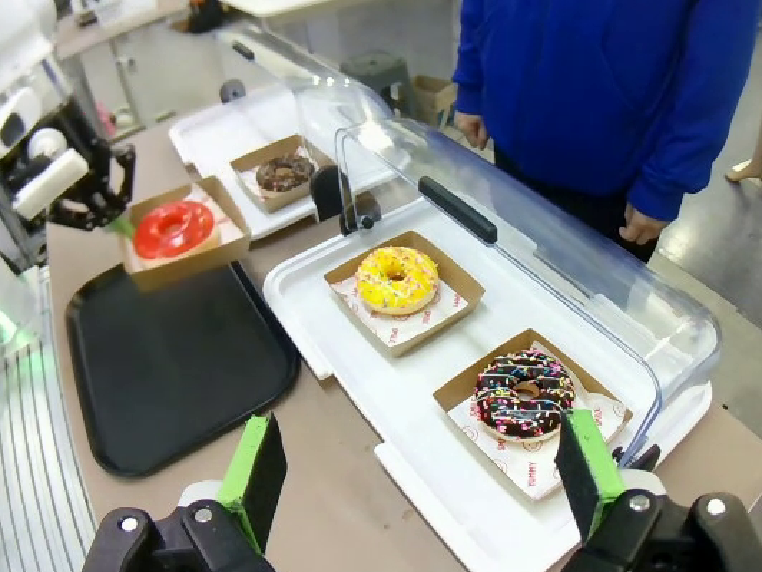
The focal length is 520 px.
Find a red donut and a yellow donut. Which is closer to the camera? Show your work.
Red donut: pixel (174, 228), depth ≈ 48.5 cm
Yellow donut: pixel (397, 277), depth ≈ 59.6 cm
Compare the depths: 48.5 < 59.6
Closer: red donut
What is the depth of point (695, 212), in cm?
189.0
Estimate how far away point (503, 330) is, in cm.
56.4
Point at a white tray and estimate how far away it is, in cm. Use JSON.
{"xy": [460, 493], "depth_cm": 42.9}
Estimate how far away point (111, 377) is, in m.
0.52
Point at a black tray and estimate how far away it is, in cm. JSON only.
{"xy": [176, 363], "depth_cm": 53.7}
